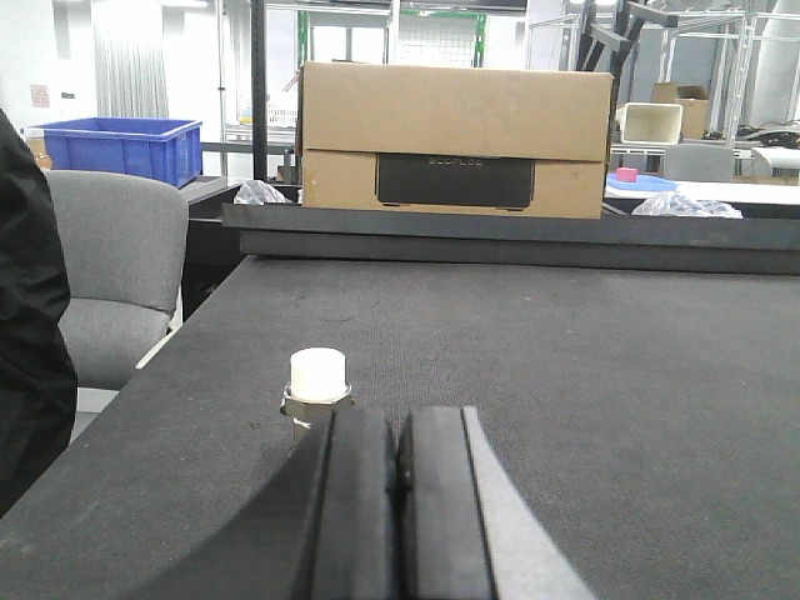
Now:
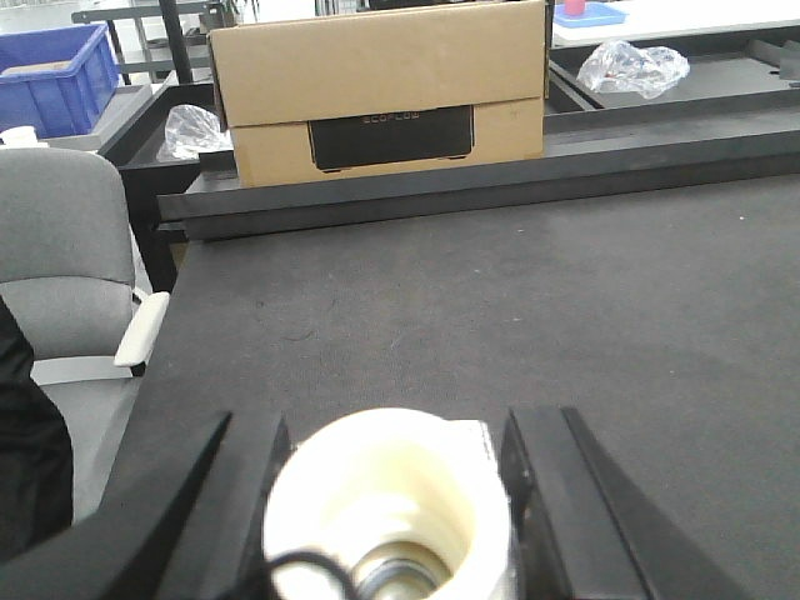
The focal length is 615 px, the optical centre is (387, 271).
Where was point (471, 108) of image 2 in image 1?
[534, 162]
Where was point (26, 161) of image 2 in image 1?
[106, 184]
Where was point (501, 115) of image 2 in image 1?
[562, 174]
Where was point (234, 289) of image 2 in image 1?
[278, 286]
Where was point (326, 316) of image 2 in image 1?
[368, 311]
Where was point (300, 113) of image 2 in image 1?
[371, 143]
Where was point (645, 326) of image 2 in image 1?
[712, 351]
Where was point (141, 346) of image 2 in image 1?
hidden
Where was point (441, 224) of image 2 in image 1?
[492, 270]
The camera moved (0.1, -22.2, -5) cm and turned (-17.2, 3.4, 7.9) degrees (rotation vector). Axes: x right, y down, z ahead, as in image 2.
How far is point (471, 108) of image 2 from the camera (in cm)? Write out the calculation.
Match in image 1: (534, 162)
Lens distortion: small
With the camera's turn undone = (534, 162) rotated by (17.2, -3.4, -7.9) degrees = (478, -62)
Parallax in y = -62 − 108 = -170 px
Pixels from centre = -62 − 271 = -333 px
Depth = (focal length × move down − pixels from centre × move ahead) ÷ parallax = (615 × (-22.2) − (-333) × (-5)) ÷ (-170) = (-13653 − 1665) ÷ (-170) = -15318 ÷ (-170) = 90.1 cm
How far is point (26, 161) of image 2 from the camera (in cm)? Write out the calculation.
Match in image 1: (106, 184)
Lens distortion: small
With the camera's turn undone = (106, 184) rotated by (17.2, -3.4, -7.9) degrees = (10, 24)
Parallax in y = 24 − 161 = -137 px
Pixels from centre = 24 − 271 = -247 px
Depth = (focal length × move down − pixels from centre × move ahead) ÷ parallax = (615 × (-22.2) − (-247) × (-5)) ÷ (-137) = (-13653 − 1235) ÷ (-137) = -14888 ÷ (-137) = 108.7 cm
